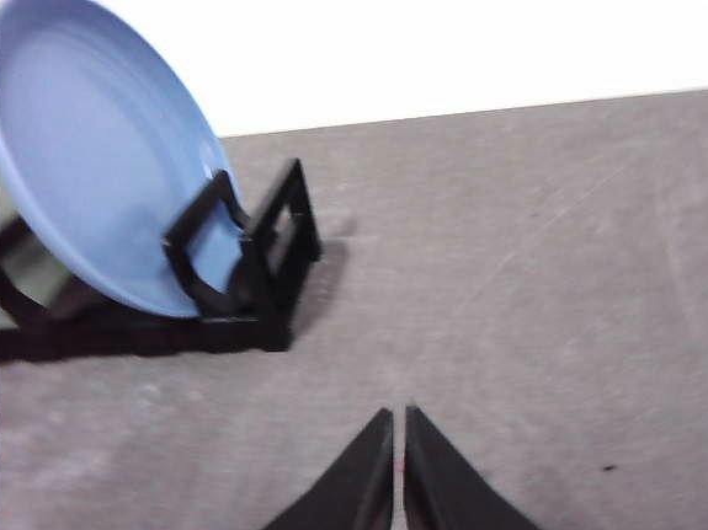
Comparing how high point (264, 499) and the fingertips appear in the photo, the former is lower.
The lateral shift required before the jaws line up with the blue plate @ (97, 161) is 17.9 centimetres left.
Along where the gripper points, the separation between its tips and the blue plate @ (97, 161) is 23.6 centimetres.
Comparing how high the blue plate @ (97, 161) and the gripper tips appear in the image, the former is higher.
